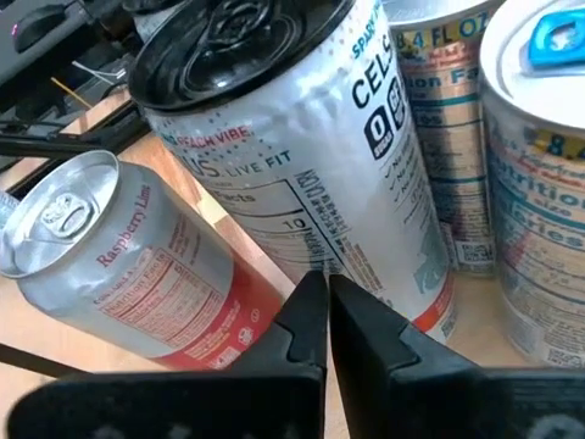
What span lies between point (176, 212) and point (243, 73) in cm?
8.8

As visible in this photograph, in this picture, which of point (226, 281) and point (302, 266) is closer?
point (302, 266)

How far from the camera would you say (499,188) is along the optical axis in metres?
0.092

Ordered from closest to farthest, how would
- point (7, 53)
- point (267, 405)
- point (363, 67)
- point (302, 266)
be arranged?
point (267, 405)
point (363, 67)
point (302, 266)
point (7, 53)

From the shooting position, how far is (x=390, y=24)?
0.096 meters

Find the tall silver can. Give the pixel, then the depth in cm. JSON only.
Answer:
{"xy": [302, 172], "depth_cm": 8.6}

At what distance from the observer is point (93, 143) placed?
490mm

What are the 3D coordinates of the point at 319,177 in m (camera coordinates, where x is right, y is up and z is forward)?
(0.006, 0.009, 0.088)

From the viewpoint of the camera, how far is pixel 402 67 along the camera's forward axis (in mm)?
103

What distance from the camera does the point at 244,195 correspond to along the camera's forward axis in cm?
9.5

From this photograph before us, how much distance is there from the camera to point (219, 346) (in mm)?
175

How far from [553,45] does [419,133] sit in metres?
0.050

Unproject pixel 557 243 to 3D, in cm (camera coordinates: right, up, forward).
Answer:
(5.8, -0.5, 8.5)

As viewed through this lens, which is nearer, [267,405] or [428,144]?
[267,405]

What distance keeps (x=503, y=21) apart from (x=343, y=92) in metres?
0.037

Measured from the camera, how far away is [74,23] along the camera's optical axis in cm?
74.4

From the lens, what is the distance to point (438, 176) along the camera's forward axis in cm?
13.6

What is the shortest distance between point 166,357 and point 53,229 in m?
0.070
